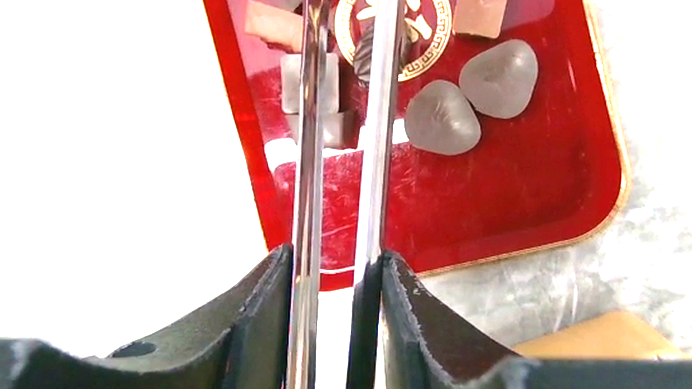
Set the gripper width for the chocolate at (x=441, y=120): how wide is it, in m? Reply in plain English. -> A grasp on the chocolate at (x=441, y=120) requires a jaw opening of about 0.030 m.
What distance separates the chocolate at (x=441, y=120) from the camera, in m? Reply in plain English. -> Relative to the camera, the chocolate at (x=441, y=120) sits at a depth of 0.215 m.
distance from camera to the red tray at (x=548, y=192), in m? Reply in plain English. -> From where the picture was taken, the red tray at (x=548, y=192) is about 0.231 m away.
